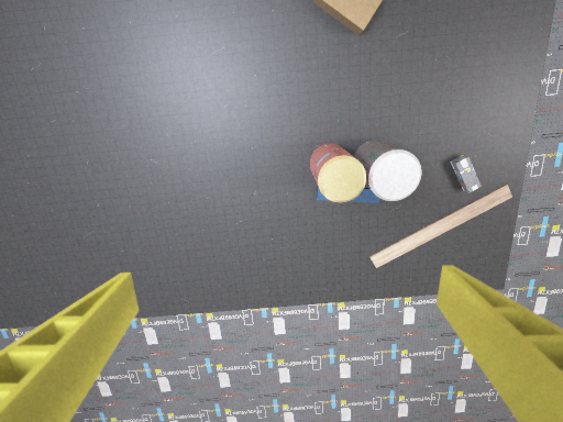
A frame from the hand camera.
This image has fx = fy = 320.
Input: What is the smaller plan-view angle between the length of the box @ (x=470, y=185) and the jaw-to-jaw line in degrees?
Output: 59
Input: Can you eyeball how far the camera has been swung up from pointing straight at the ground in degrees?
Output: 20
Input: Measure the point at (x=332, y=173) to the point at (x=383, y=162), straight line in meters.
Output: 0.07
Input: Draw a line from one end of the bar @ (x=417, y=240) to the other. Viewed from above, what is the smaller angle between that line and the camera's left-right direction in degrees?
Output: 32
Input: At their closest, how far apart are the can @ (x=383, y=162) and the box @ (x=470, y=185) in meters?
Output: 0.10
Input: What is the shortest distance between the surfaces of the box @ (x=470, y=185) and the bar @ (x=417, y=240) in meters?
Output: 0.03
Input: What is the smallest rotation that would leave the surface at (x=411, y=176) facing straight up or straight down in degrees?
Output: 0
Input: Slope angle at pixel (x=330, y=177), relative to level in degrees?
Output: 0
